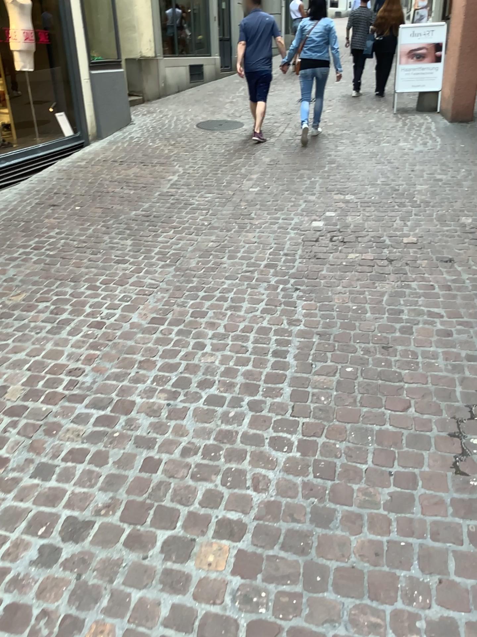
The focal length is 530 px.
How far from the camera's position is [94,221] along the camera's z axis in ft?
14.8

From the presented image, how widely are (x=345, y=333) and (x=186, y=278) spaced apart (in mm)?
1185

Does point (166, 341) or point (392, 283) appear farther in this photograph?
point (392, 283)

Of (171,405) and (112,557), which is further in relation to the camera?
(171,405)

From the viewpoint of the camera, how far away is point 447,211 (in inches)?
171

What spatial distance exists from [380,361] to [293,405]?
55 cm

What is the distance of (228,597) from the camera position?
1577 mm

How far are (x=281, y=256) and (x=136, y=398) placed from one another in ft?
5.62

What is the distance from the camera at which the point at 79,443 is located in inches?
86.1

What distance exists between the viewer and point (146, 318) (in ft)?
10.0

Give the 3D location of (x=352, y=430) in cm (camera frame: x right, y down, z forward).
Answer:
(48, 49, 218)

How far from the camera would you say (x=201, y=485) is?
1953mm

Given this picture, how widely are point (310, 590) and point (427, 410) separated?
0.98 m

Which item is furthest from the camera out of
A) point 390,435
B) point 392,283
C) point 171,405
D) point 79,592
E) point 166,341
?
point 392,283

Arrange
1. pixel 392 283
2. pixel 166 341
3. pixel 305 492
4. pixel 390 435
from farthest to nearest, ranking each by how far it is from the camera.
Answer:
1. pixel 392 283
2. pixel 166 341
3. pixel 390 435
4. pixel 305 492

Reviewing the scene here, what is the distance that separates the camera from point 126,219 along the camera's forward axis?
453cm

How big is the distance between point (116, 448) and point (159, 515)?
408 mm

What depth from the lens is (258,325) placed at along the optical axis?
293 cm

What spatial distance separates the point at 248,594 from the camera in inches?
62.2

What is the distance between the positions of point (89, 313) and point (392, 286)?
185 cm

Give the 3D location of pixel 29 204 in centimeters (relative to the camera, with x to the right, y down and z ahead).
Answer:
(-196, -102, 499)

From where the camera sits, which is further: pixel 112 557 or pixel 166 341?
pixel 166 341

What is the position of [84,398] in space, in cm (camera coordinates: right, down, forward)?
(-71, 40, 245)
